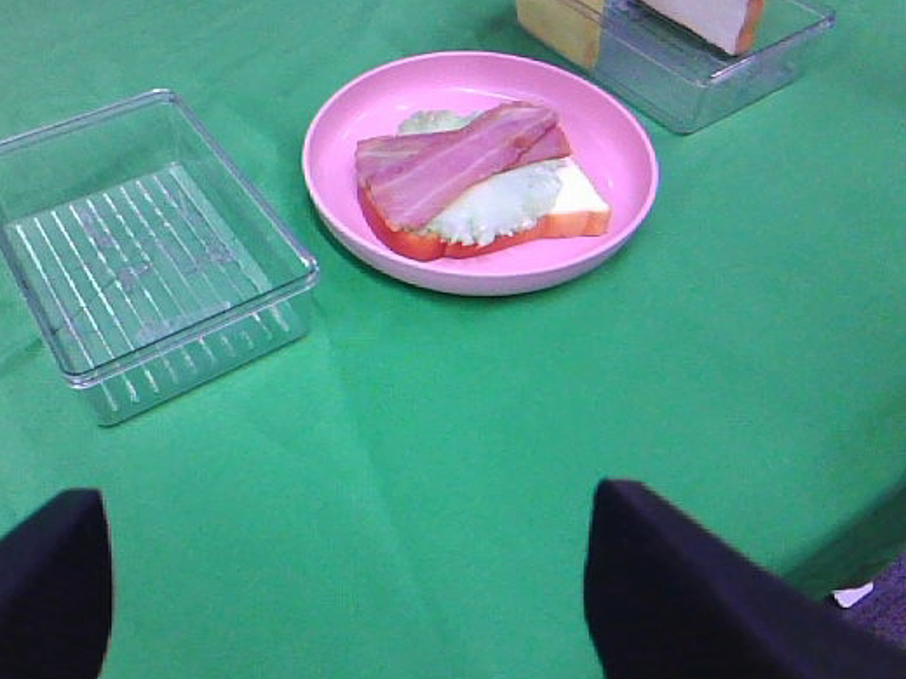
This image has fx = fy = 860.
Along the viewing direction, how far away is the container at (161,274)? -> 0.498 metres.
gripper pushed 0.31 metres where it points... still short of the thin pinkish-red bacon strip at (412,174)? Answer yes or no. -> Yes.
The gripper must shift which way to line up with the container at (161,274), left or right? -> Left.
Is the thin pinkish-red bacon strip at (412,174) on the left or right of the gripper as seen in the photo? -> Right.
